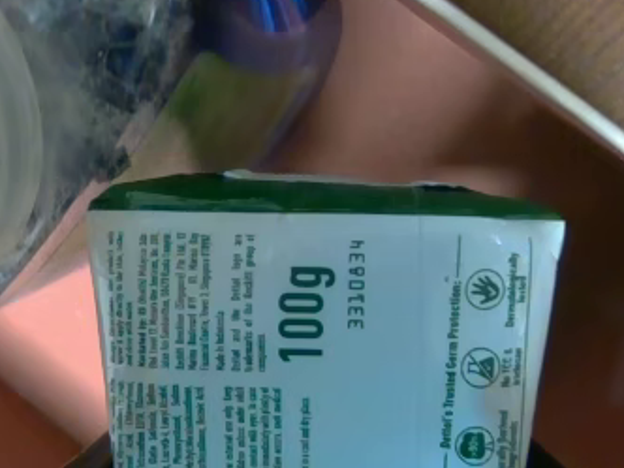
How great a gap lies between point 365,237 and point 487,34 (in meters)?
0.109

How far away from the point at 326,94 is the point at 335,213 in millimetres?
111

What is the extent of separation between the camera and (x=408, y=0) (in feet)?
0.512

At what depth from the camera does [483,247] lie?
65 mm

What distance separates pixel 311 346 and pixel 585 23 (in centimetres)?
12.4

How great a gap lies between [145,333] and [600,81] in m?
0.133

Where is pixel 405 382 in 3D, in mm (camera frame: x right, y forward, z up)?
(10, 67, -16)

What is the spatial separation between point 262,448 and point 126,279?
0.024m

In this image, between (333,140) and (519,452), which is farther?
(333,140)

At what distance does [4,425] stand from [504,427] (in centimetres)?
20.0

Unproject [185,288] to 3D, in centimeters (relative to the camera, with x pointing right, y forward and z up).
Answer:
(-1.4, 6.7, -0.6)

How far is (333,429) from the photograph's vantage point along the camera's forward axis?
0.223 feet

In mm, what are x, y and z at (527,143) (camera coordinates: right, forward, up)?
(57, 161, 24)

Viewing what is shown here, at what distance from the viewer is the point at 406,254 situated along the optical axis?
2.57 inches

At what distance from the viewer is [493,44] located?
0.154 metres

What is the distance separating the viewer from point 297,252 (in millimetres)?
66

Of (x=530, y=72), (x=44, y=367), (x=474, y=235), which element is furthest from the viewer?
(x=44, y=367)

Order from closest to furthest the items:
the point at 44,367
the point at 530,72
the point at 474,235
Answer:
the point at 474,235, the point at 530,72, the point at 44,367

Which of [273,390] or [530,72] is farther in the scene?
[530,72]

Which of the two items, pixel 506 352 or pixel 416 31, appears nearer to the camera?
pixel 506 352

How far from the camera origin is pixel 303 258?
66mm

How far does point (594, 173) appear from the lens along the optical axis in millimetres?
159

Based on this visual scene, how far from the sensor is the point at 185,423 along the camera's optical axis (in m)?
0.069
